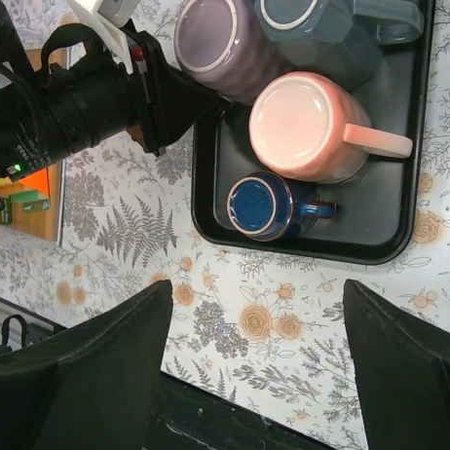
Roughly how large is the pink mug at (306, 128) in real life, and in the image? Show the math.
Physical size ≈ 11.1 cm
Edges: (260, 94), (359, 169)
Apparent size = √((359 - 260)² + (169 - 94)²) = 124 px
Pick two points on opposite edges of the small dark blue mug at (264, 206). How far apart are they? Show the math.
Physical size ≈ 8.3 cm
Edges: (228, 194), (310, 222)
Apparent size = √((310 - 228)² + (222 - 194)²) = 87 px
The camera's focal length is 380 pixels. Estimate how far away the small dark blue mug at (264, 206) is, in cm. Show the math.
Distance = focal length × physical size / apparent size = 380 × 8.3 / 87 = 36.3 cm
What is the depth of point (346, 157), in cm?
31.3
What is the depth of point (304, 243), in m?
0.388
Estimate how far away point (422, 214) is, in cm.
34.0
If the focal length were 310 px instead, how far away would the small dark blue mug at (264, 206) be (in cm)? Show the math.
Distance = focal length × physical size / apparent size = 310 × 8.3 / 87 = 29.6 cm
